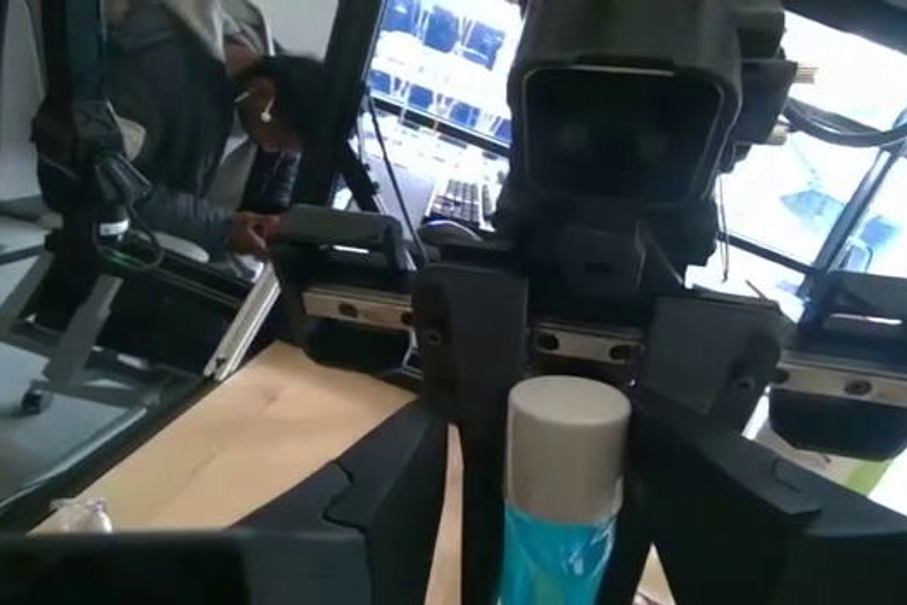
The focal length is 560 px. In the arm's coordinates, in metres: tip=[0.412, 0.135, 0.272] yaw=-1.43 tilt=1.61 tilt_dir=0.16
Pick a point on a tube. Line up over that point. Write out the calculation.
Tube: pixel (560, 517)
Where the gripper would land: (504, 506)
Offset right in the image ≈ 0.006 m
Offset up in the image ≈ -0.017 m
Image right, in the arm's axes = (cos(yaw), sin(yaw)) = (cos(-1.43), sin(-1.43)) = (0.140, -0.990)
Image up, in the arm's axes = (-sin(yaw), cos(yaw)) = (0.990, 0.140)
Move = offset right × image right + offset up × image up = 0.006 × (0.140, -0.990) + (-0.017) × (0.990, 0.140) = (-0.016, -0.008) m
Target = tip + move = (0.412, 0.135) + (-0.016, -0.008) = (0.396, 0.127) m
Length of the move = √((-0.016)² + (-0.008)²) = 0.018 m
Lined up already (within 0.02 m)? 0.018 < 0.02, so yes
